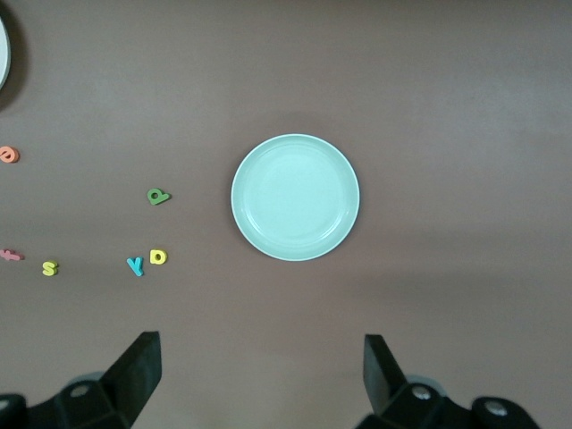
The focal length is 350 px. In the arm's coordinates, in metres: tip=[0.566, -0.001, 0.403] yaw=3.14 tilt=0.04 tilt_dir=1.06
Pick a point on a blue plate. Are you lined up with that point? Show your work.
Blue plate: pixel (295, 197)
Where the gripper would land: (283, 216)
Offset right in the image ≈ 0.020 m
Offset up in the image ≈ 0.031 m
Image right, in the arm's axes = (cos(yaw), sin(yaw)) = (cos(3.14), sin(3.14)) = (-1.000, 0.002)
Image up, in the arm's axes = (-sin(yaw), cos(yaw)) = (-0.002, -1.000)
Move = offset right × image right + offset up × image up = 0.020 × (-1.000, 0.002) + 0.031 × (-0.002, -1.000) = (-0.020, -0.031) m
Goal = tip + move = (0.566, -0.001) + (-0.020, -0.031) = (0.546, -0.032) m
Distance to move = √((-0.020)² + (-0.031)²) = 0.037 m
Lined up (within 0.02 m)? 0.037 ≥ 0.02, so no
